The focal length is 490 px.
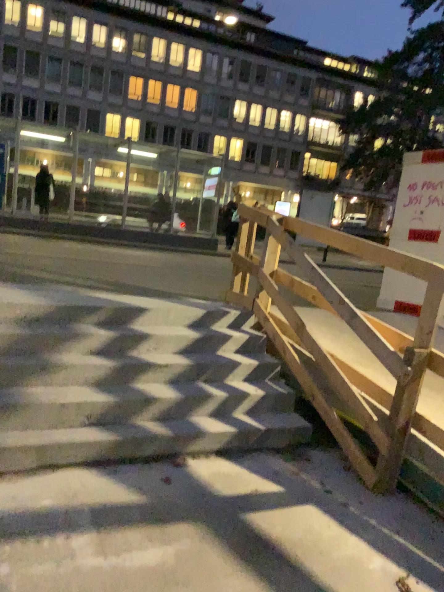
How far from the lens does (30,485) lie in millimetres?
2840

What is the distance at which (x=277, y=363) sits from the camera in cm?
448

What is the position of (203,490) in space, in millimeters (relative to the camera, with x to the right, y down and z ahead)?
(-111, 1264, 3082)

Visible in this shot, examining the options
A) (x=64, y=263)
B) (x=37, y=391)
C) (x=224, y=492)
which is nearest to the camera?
(x=224, y=492)

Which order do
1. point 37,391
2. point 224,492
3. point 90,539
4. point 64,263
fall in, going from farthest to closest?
point 64,263 → point 37,391 → point 224,492 → point 90,539

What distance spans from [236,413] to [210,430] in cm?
29

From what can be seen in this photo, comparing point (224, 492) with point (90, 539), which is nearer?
point (90, 539)

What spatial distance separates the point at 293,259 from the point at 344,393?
1221 millimetres

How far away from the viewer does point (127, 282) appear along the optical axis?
15.8 feet

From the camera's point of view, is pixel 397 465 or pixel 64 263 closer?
pixel 397 465

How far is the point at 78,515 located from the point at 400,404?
6.67ft

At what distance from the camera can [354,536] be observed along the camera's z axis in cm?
277

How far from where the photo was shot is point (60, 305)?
4.12 m

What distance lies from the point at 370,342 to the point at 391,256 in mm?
620

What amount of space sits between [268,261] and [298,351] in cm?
95

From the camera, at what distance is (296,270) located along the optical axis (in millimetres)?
4180

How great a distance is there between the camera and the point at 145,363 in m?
3.97

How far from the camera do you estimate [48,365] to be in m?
3.65

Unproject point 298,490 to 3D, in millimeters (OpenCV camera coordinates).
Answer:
(507, 1319, 3217)

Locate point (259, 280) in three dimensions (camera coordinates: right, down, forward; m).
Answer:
(0.37, -0.09, 4.76)

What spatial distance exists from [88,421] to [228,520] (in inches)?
46.1

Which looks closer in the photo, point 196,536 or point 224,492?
point 196,536

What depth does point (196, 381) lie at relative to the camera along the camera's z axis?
397 centimetres
